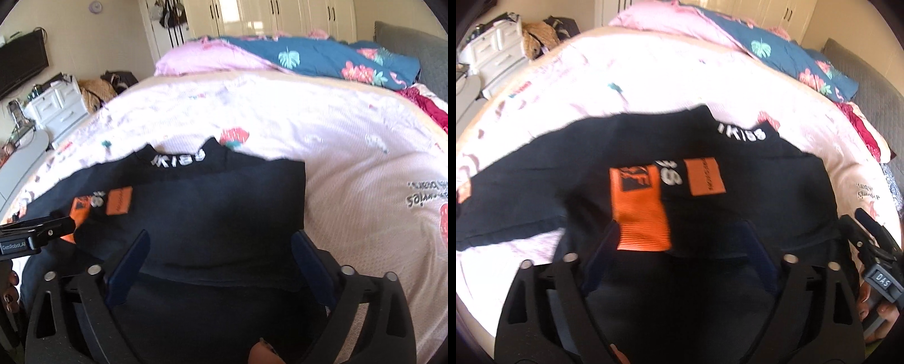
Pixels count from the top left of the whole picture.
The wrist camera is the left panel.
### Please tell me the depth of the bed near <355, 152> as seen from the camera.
9.7 inches, roughly.

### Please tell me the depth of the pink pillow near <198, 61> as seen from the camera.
36.4 inches, roughly.

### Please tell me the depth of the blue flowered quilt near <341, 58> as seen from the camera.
23.0 inches, roughly.

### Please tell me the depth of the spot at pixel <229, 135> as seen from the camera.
12.9 inches, roughly.

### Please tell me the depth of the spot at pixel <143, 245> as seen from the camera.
3.9 inches, roughly.

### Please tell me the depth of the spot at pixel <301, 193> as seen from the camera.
7.6 inches, roughly.

